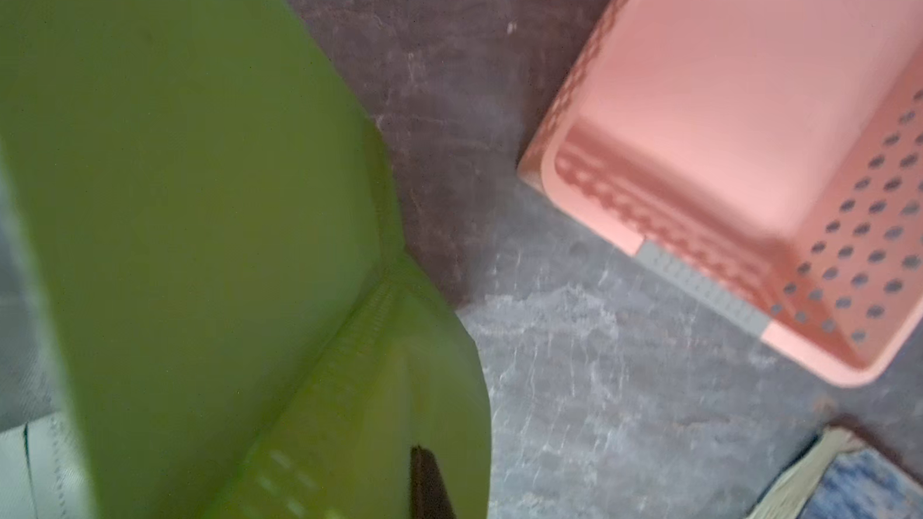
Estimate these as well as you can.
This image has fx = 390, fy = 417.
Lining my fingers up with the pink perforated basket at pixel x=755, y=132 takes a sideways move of 23.8 centimeters right.
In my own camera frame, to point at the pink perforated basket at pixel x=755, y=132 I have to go up.
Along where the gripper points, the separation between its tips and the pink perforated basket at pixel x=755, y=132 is 21.2 centimeters.
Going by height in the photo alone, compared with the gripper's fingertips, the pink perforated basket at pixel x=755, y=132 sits higher.
